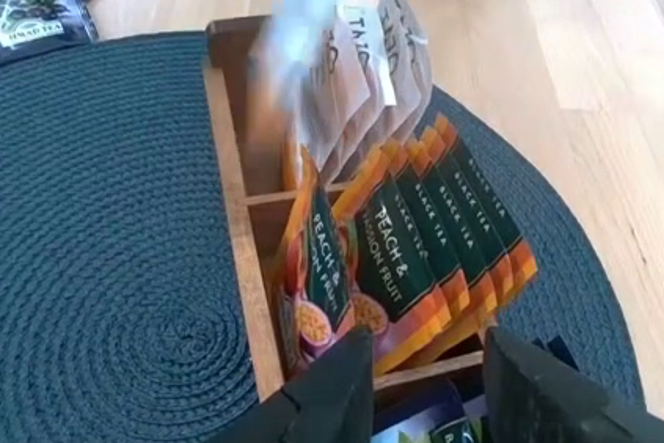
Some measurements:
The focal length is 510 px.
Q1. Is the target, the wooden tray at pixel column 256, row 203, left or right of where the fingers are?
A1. left

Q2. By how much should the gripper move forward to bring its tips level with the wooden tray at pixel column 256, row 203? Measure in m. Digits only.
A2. 0.087

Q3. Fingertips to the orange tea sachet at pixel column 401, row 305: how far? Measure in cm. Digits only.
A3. 5.4

